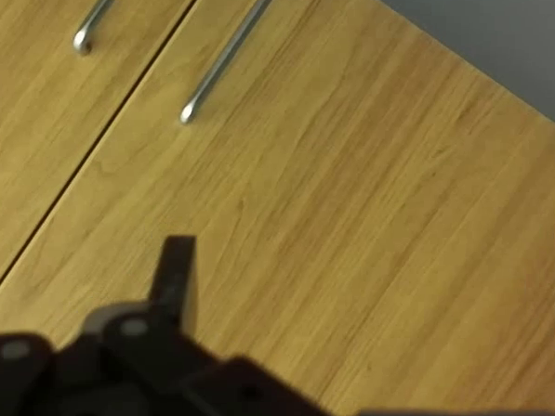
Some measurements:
Seen from the camera, the spot at pixel (399, 85) lies at a depth of 43.9 cm.
The spot at pixel (536, 63) lies at roughly 81.2 cm from the camera.
Of the spot at pixel (265, 395) and the spot at pixel (247, 60), the one farther from the camera is the spot at pixel (247, 60).
Seen from the camera, the spot at pixel (330, 345) lies at a depth of 44.0 cm.
Relative to the camera, the spot at pixel (4, 9) sits at a depth of 41.3 cm.
The spot at pixel (464, 407) appears at a camera distance of 44.8 cm.
